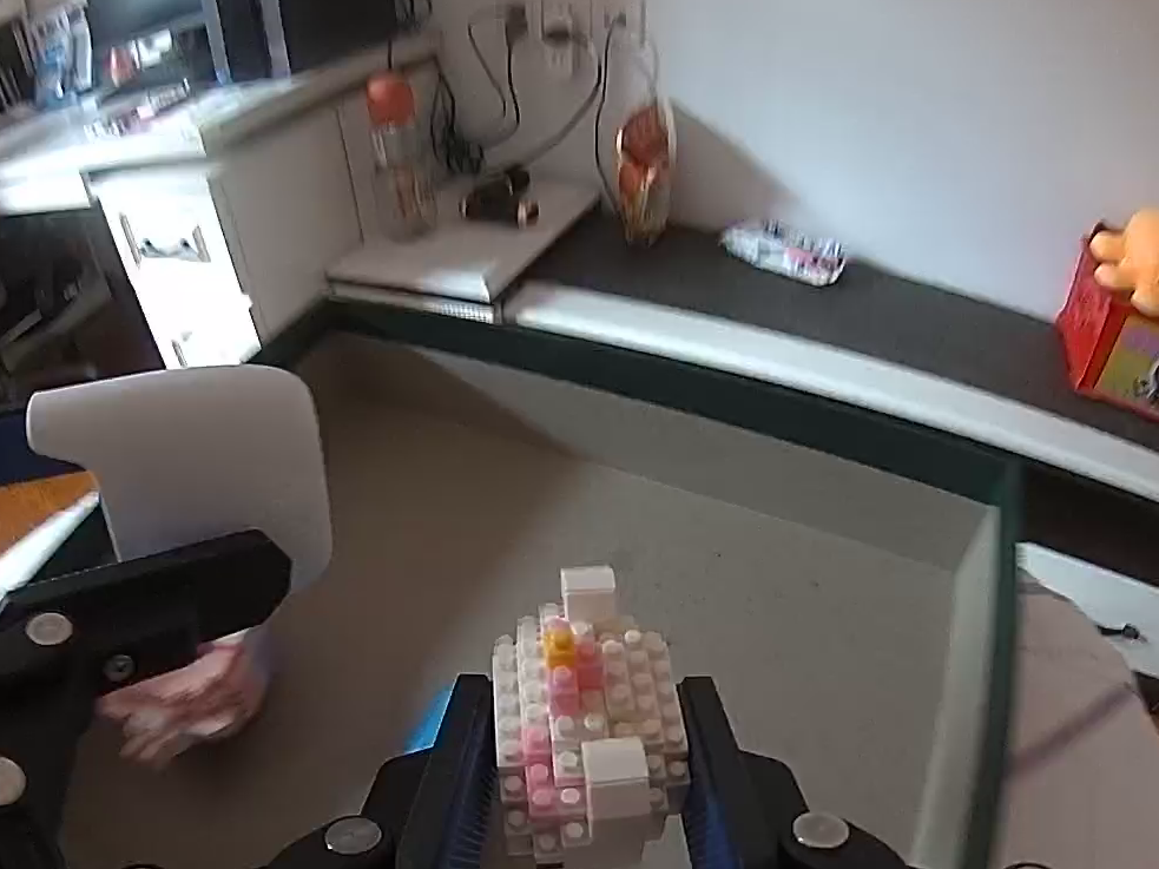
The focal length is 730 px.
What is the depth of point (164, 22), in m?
1.022
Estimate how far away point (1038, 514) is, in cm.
83.7
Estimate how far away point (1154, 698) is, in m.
0.911
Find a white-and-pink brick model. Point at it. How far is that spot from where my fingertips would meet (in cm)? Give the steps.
Where the fingertips would meet: pixel (585, 718), depth ≈ 12.9 cm
White-and-pink brick model: pixel (590, 723), depth ≈ 9.6 cm
Ahead = object depth − fingertip depth = 9.6 − 12.9 = -3.3 cm
Right of the fingertips ≈ 0.0 cm
Down from the fingertips ≈ -0.9 cm
Straight-line distance = √(ahead² + right² + down²) = √((-3.3)² + 0.0² + (-0.9)²) = 3.4 cm
